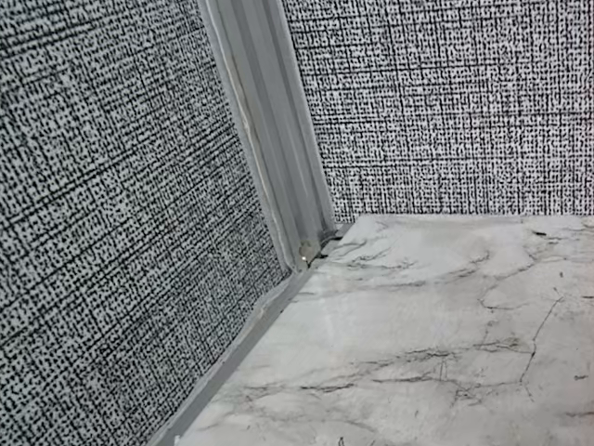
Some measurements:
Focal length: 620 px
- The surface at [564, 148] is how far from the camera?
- roughly 45.4 cm
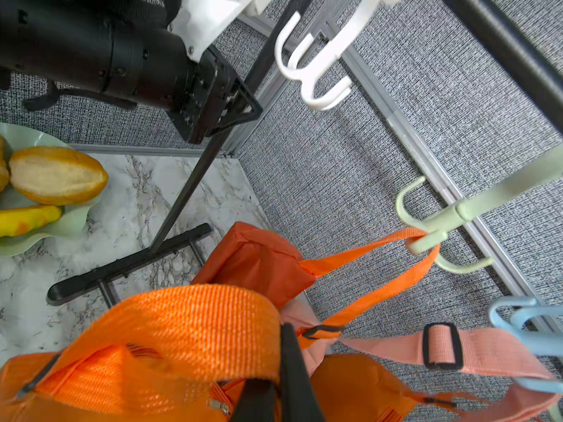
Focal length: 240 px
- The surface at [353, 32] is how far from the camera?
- roughly 15.5 cm
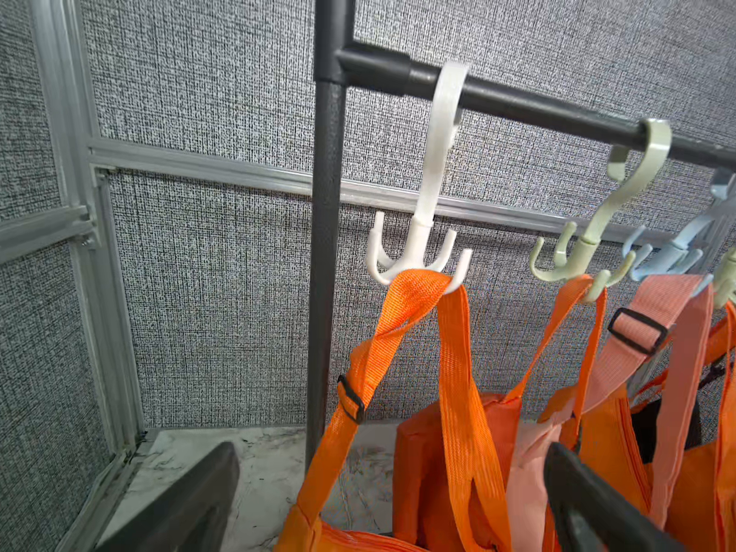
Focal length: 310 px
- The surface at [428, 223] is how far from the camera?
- roughly 20.5 cm
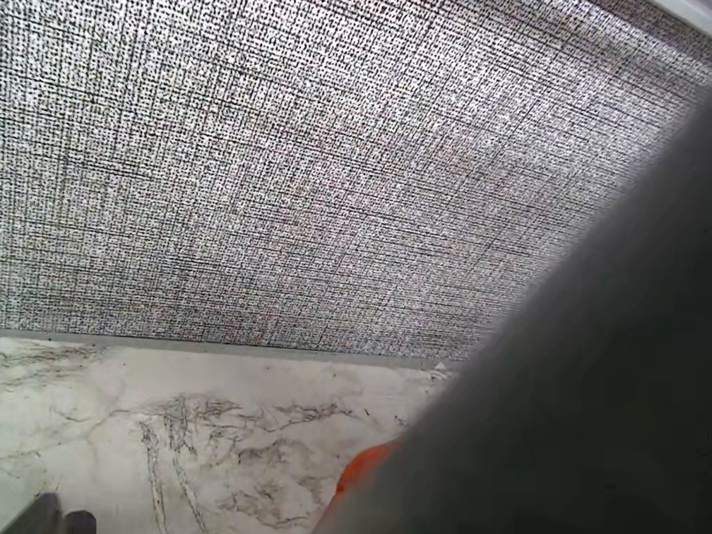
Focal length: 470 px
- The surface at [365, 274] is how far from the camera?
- roughly 58.5 cm
